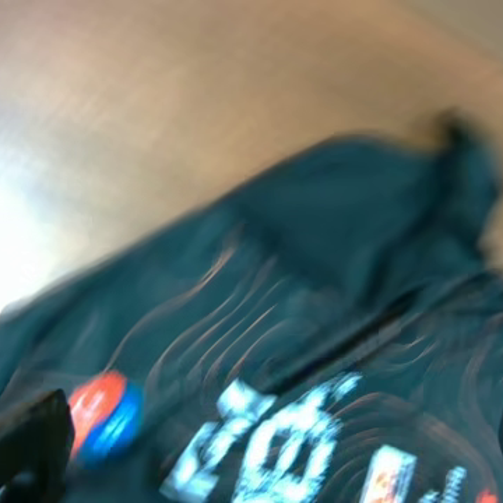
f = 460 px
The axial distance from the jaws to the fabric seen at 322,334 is 6.3 inches.
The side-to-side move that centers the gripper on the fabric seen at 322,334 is 0.8 inches right.
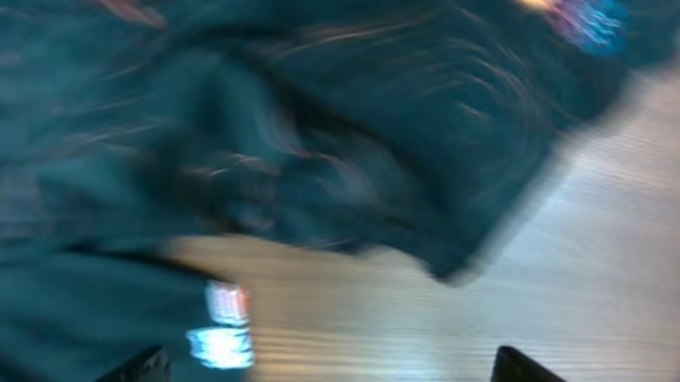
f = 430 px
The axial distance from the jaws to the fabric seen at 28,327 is 3.7 inches.
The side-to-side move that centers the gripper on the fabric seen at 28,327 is 6.1 inches left.
